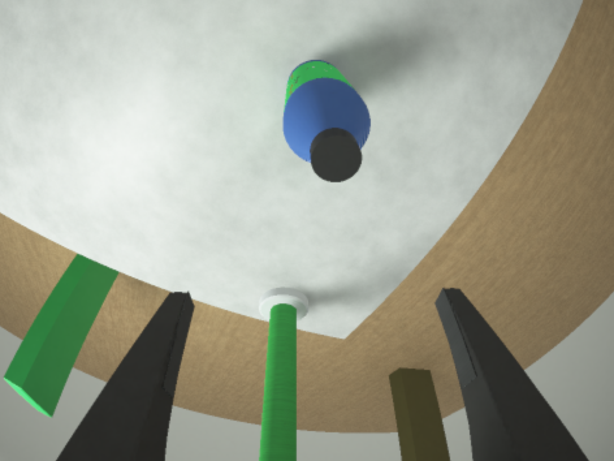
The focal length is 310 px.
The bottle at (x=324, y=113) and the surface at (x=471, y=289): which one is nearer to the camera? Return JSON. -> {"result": "bottle at (x=324, y=113)"}
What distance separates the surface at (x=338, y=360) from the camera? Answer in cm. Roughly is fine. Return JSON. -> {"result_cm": 250}
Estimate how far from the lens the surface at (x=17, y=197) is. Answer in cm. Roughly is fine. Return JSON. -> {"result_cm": 39}
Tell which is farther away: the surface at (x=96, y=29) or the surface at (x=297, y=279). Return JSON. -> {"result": "surface at (x=297, y=279)"}
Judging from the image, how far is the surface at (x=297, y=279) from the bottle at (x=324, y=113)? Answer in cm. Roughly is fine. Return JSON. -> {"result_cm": 37}
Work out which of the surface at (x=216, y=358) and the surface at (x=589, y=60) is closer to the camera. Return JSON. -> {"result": "surface at (x=589, y=60)"}
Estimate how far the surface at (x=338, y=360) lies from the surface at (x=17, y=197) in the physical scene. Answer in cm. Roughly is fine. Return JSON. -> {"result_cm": 255}
